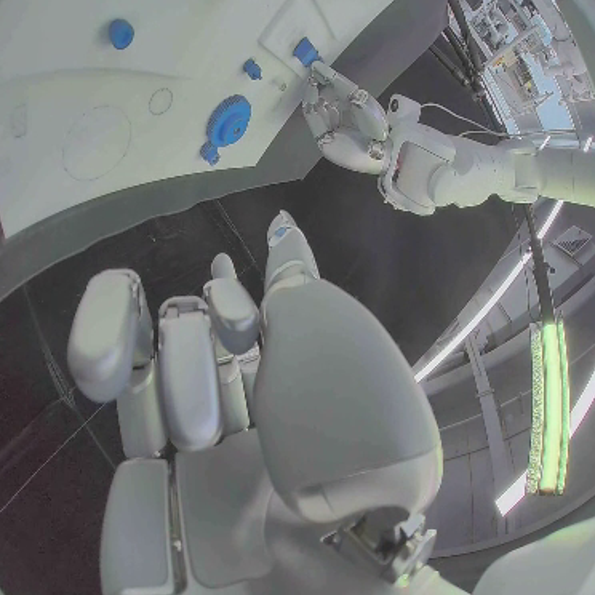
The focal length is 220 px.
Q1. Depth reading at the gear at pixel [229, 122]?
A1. Close to 21.4 cm.

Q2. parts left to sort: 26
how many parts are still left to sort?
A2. There are 26 parts left to sort.

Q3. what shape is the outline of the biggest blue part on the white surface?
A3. round with a toothed edge

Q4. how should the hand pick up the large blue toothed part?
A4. grip gently by its outer rim

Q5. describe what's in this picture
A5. A grey robot hand is in the foreground, with another robot arm reaching toward blue parts on a white surface above a dark floor.

